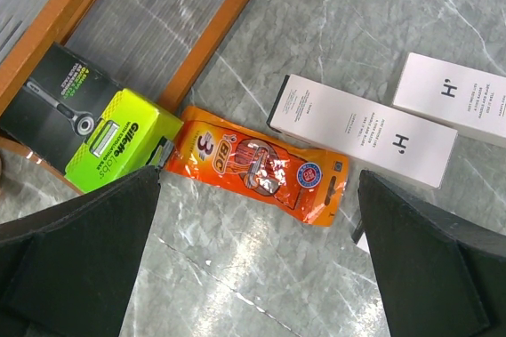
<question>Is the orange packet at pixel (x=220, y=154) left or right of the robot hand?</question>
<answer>Left, as far as I can tell.</answer>
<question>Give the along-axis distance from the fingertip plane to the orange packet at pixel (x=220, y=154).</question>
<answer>The orange packet at pixel (x=220, y=154): 126 millimeters.</answer>
